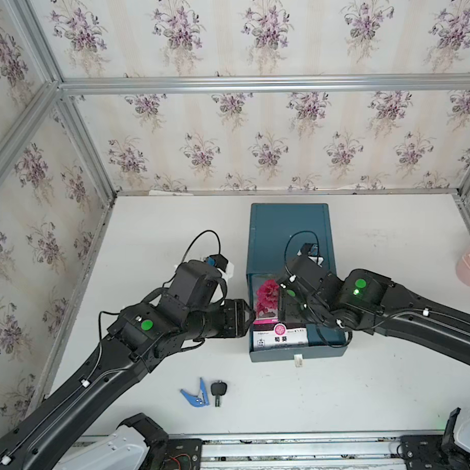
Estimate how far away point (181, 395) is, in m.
0.813
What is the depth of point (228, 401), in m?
0.820
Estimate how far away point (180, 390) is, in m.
0.820
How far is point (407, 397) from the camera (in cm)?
83.1
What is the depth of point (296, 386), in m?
0.840
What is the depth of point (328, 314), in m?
0.536
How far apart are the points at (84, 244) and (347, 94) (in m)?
0.876
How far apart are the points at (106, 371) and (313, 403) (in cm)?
50.8
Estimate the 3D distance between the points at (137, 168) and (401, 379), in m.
0.961
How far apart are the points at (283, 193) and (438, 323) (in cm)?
83.8
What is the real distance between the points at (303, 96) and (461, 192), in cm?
64.5
